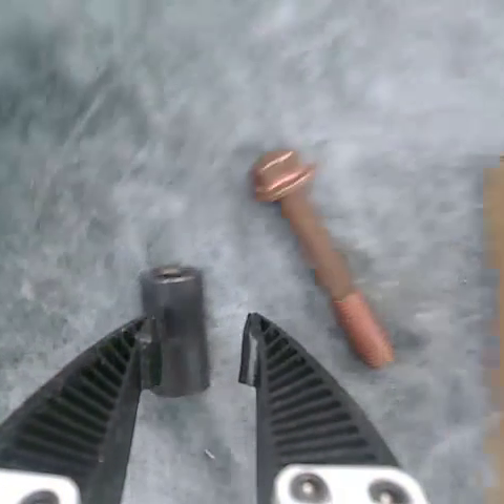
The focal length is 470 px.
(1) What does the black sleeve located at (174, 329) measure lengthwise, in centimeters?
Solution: 3.5 cm end to end.
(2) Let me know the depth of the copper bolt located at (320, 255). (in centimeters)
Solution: Estimated at 13.8 cm.
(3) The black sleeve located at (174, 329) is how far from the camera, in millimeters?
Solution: That's 127 mm.
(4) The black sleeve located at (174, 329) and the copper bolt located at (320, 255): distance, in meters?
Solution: Best guess: 0.048 m.
